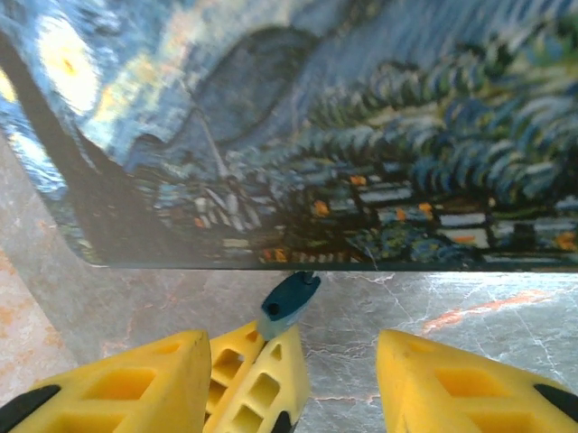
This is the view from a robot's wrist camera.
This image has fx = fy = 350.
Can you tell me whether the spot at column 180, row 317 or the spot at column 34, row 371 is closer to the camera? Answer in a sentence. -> The spot at column 180, row 317 is closest.
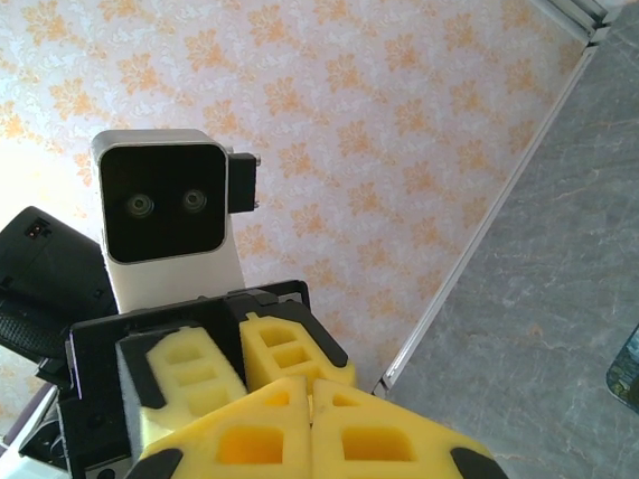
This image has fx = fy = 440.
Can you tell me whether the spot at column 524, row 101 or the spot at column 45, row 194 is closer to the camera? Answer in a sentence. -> The spot at column 45, row 194 is closest.
